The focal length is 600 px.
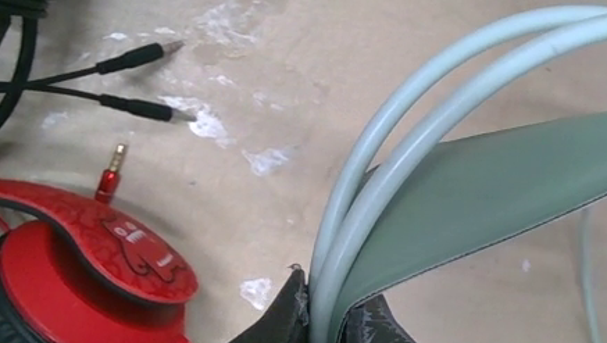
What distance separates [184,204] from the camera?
1.038ft

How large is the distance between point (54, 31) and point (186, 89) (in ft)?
0.22

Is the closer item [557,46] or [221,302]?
[557,46]

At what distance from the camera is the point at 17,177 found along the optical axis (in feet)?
1.02

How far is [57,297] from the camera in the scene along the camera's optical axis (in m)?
0.23

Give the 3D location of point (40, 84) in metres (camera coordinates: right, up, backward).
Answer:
(-0.119, 0.040, -0.289)

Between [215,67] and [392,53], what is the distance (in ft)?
0.30

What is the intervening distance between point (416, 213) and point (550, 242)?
0.24 meters

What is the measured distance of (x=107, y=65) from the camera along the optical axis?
28.6 centimetres

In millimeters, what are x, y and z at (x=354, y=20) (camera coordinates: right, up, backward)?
(28, 80, -314)

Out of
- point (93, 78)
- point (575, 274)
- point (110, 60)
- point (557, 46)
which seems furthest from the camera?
point (575, 274)

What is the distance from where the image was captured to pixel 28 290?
23.5 cm

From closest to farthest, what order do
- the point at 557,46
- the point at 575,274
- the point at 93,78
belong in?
the point at 557,46
the point at 93,78
the point at 575,274

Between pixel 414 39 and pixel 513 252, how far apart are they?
131mm

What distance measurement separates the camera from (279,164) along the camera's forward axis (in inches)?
12.50

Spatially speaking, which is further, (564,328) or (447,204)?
(564,328)

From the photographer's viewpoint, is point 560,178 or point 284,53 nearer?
point 560,178

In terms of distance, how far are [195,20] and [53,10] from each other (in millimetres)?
67

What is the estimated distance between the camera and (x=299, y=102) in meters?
0.32

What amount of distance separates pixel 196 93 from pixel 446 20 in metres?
0.14

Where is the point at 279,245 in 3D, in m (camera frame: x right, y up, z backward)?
(-0.011, -0.039, -0.320)

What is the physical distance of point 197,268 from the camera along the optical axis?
319mm

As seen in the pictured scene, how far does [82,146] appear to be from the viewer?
0.31 meters
